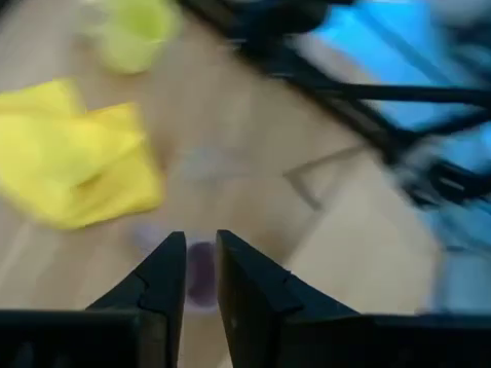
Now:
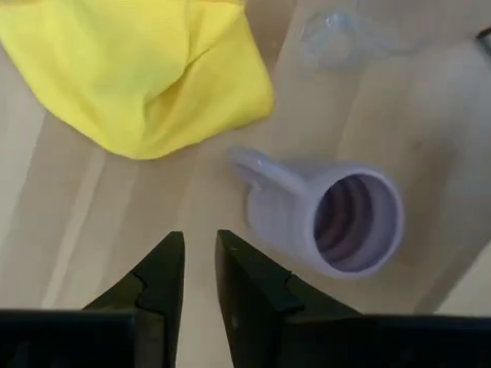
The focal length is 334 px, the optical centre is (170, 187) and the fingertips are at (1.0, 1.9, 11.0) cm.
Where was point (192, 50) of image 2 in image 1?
[107, 159]
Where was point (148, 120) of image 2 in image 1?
[72, 199]
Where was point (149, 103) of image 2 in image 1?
[74, 188]
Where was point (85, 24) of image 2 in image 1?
[36, 133]
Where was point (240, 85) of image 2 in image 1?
[139, 185]
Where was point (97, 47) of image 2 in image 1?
[41, 149]
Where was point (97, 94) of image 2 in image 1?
[37, 178]
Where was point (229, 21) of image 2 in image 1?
[134, 144]
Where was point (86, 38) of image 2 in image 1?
[35, 142]
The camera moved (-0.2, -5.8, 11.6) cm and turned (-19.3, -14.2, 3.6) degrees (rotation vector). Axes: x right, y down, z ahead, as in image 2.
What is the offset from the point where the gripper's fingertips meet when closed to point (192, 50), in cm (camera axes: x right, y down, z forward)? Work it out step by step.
Match in image 1: (107, 159)
Lens distortion: small
With the camera's turn undone = (107, 159) rotated by (19.3, 14.2, -3.6) degrees = (184, 41)
Parallax in y = 41 - 50 = -9 px, too small to triangulate
Estimated depth ≈ 29.3 cm
Right of the camera = (x - centre x) · depth / focal length = (192 - 170) · 29.3 / 334 = 1.9 cm
Down from the camera = (y - centre y) · depth / focal length = (50 - 187) · 29.3 / 334 = -12.0 cm
From the fingertips = (right, down, depth) - fingertips = (1.9, -12.0, 29.3) - (1.0, 1.9, 11.0) = (0.9, -13.9, 18.3) cm
Would closing now pinch that exact spot? no
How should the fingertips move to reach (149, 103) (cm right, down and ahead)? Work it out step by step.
Match in image 1: (74, 188)
Lens distortion: small
With the camera's turn undone = (74, 188) rotated by (19.3, 14.2, -3.6) degrees = (154, 77)
Parallax in y = 77 - 103 = -26 px
Pixels from centre = 77 - 187 = -110 px
Depth = (focal length · move down - pixels from centre · move ahead) / parallax = (334 · (-5.8) - (-110) · 11.6) / (-26) = (-1937.2 - (-1276)) / (-26) = -661.2 / (-26) = 25.4 cm
Right of the camera = (x - centre x) · depth / focal length = (149 - 170) · 25.4 / 334 = -1.6 cm
Down from the camera = (y - centre y) · depth / focal length = (103 - 187) · 25.4 / 334 = -6.4 cm
From the fingertips = (right, down, depth) - fingertips = (-1.6, -6.4, 25.4) - (1.0, 1.9, 11.0) = (-2.6, -8.3, 14.4) cm
Would closing now pinch that exact spot? no
